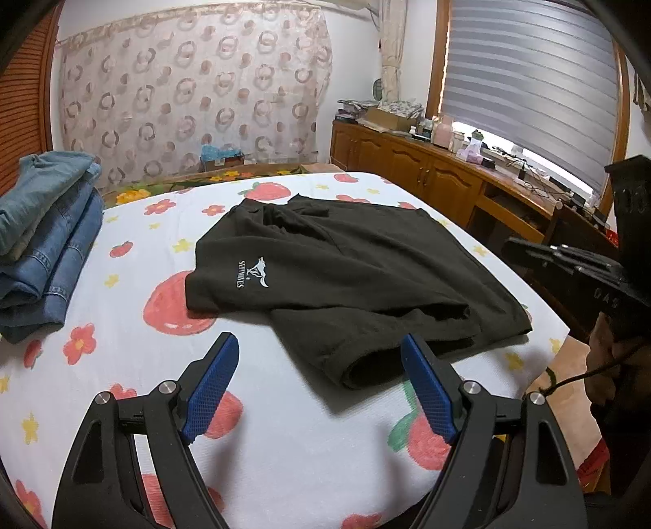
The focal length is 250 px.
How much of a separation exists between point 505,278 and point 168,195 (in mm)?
542

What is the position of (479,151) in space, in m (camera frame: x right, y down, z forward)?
(1.023, -0.787, 1.228)

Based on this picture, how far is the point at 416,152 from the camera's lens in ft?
4.572

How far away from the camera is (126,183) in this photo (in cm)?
148.7

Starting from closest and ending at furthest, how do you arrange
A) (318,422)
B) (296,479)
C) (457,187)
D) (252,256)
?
(296,479)
(318,422)
(252,256)
(457,187)

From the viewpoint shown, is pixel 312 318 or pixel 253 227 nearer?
pixel 312 318

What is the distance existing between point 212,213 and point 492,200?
1311 mm

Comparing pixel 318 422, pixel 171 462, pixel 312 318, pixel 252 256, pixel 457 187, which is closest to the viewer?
pixel 171 462

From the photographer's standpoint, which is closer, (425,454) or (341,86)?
(425,454)

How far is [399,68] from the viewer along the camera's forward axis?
1.566 meters

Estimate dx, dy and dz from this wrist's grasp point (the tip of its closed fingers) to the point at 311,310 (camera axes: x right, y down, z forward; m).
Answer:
(-0.005, -0.008, 0.058)

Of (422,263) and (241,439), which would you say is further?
(422,263)

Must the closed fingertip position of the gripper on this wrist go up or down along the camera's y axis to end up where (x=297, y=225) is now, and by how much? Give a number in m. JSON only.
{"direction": "up", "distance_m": 0.089}

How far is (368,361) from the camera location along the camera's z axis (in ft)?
0.535

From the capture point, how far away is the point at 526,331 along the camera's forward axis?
0.189m

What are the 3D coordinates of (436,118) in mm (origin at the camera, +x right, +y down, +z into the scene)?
(910, -1210, 1526)

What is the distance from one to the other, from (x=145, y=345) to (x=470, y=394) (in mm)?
209

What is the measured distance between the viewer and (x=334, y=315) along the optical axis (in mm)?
178

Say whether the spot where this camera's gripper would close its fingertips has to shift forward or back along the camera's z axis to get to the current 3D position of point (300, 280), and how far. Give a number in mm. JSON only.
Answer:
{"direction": "forward", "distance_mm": 83}

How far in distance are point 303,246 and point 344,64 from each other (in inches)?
91.19

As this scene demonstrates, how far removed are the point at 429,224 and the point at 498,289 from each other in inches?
5.84

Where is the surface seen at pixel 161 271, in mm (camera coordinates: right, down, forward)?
(-163, -4, 227)

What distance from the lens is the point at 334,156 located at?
7.039ft

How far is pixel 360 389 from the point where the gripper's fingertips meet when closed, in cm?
5.8

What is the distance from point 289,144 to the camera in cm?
194.1

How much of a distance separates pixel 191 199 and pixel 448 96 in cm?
206.3

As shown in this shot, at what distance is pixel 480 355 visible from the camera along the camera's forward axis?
182 millimetres
